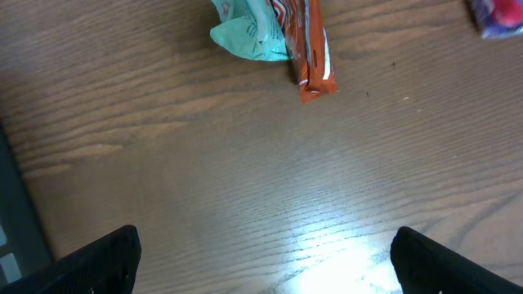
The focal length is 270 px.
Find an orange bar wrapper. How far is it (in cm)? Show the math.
Position in the image: (298, 13)
Edge pixels: (288, 51), (326, 40)
Apparent span = √((326 - 288)² + (51 - 40)²) = 40 px
Real span ≈ 3.4 cm
Depth = focal length × real span / apparent span = 270 × 3.4 / 40 = 22.9 cm
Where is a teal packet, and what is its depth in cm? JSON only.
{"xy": [248, 33], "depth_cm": 22.4}
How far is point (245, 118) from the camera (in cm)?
26.9
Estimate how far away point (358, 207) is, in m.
0.270
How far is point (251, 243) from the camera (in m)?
0.277
